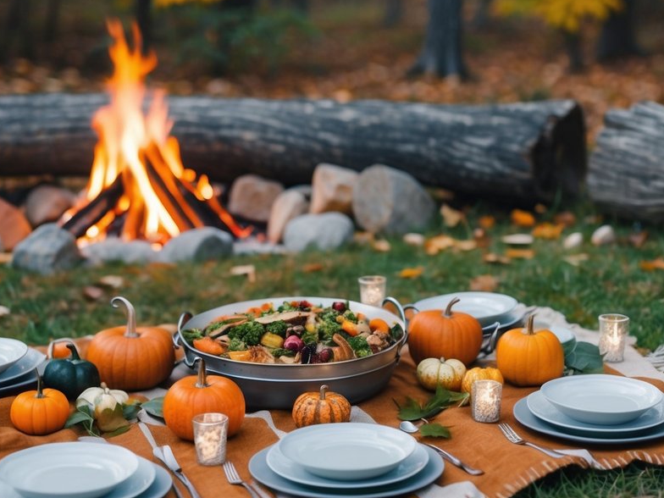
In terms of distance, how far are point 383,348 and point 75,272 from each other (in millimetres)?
2452

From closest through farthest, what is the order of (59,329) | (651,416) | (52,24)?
(651,416), (59,329), (52,24)

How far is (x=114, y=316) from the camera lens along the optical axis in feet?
15.2

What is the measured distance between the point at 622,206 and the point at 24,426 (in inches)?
158

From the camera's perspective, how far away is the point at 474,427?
3135 millimetres

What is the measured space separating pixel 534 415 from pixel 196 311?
213cm

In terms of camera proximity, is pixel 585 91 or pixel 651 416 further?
pixel 585 91

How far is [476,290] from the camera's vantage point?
4871 mm

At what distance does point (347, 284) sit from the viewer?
505 cm

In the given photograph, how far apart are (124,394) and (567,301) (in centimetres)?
236

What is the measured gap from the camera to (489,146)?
6.02 m

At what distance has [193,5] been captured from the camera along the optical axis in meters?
12.1

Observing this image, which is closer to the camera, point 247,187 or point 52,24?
point 247,187

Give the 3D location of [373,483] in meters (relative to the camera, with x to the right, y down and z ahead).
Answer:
(0.12, 0.67, 2.65)

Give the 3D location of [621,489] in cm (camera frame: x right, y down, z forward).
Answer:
(87, 73, 279)

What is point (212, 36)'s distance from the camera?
465 inches

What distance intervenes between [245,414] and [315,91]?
855cm

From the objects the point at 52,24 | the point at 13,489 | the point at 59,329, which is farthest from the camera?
the point at 52,24

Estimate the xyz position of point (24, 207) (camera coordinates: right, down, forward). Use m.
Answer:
(-2.22, -0.30, 6.62)

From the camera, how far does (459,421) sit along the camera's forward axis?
319 centimetres

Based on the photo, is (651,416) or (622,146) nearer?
(651,416)

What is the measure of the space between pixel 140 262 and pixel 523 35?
13.3 m

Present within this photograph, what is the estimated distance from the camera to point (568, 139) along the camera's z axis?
6.27 meters
